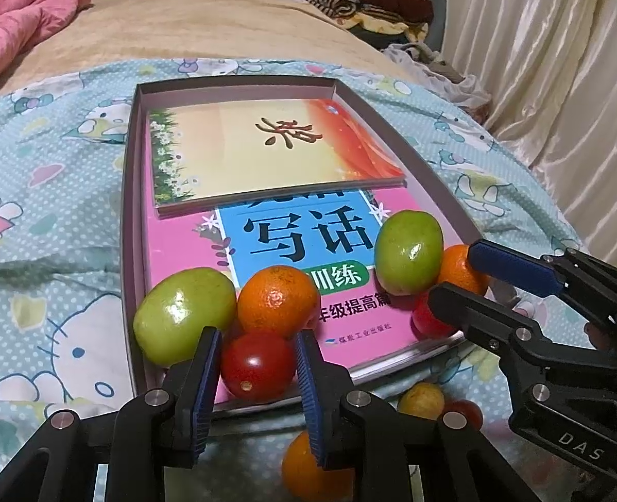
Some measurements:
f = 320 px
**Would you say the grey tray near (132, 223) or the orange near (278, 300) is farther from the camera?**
grey tray

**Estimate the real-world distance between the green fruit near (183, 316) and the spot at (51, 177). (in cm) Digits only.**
17.6

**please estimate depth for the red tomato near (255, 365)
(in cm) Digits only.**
10.2

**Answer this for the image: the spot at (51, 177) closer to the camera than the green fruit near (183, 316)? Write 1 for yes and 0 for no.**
0

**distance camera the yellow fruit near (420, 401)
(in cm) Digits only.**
14.5

